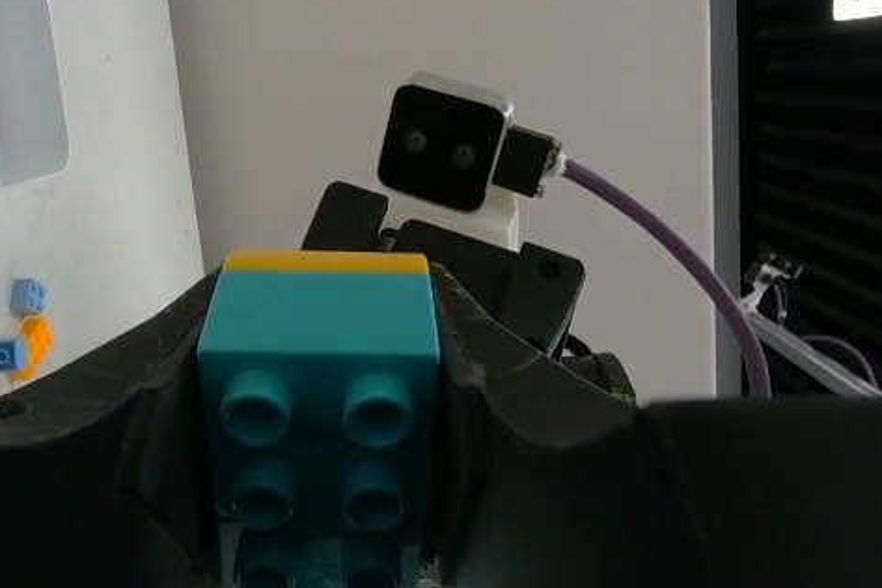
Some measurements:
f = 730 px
**Question:** Are my fingertips within 0.02 meters of the teal brick at (321, 335)?
**Answer:** no

**Question:** What depth would a depth sensor at the camera report for the yellow brick at (325, 264)?
**Answer:** Estimated at 0.121 meters.

